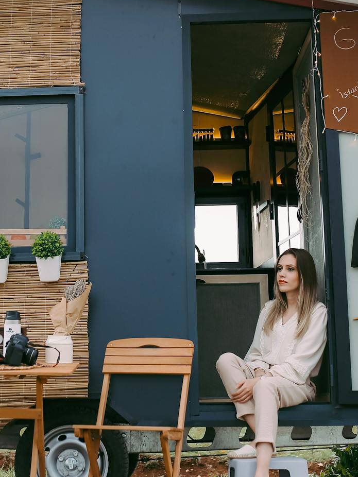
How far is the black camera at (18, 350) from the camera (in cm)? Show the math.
Edges: (4, 353), (38, 353)
Actual size across the line of sight ≈ 16.3 cm
Size in the image = 38 - 4 = 34 px
Focal length ≈ 730 px
Distance = focal length · actual size / size in the image = 730 · 16.3 / 34 = 350.0 cm
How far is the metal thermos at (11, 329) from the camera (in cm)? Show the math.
Edges: (6, 312), (4, 352)
Actual size across the line of sight ≈ 20.5 cm
Size in the image = √((6 - 4)² + (352 - 312)²) = 40 px
Distance = focal length · actual size / size in the image = 730 · 20.5 / 40 = 374.1 cm
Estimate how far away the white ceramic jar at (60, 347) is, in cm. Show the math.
Edges: (56, 334), (56, 363)
Actual size across the line of sight ≈ 15.2 cm
Size in the image = 363 - 334 = 29 px
Distance = focal length · actual size / size in the image = 730 · 15.2 / 29 = 382.6 cm
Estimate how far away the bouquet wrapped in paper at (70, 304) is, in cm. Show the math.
Edges: (82, 280), (54, 334)
Actual size across the line of sight ≈ 34.3 cm
Size in the image = √((82 - 54)² + (334 - 280)²) = 61 px
Distance = focal length · actual size / size in the image = 730 · 34.3 / 61 = 410.5 cm
